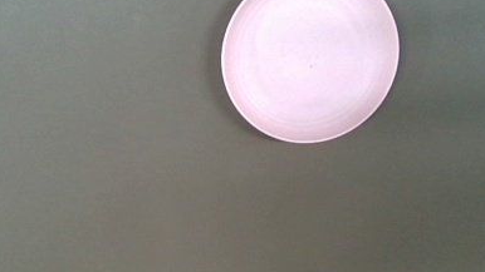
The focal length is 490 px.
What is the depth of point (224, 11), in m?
0.555
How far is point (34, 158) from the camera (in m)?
0.614
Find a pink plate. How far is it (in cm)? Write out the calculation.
Pixel: (312, 41)
Endpoints: (223, 53), (397, 53)
Size in the image = 397 - 223 = 174 px
Physical size ≈ 19.5 cm
Depth = focal length * physical size / size in the image = 490 * 19.5 / 174 = 54.9 cm
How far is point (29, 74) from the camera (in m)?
0.582
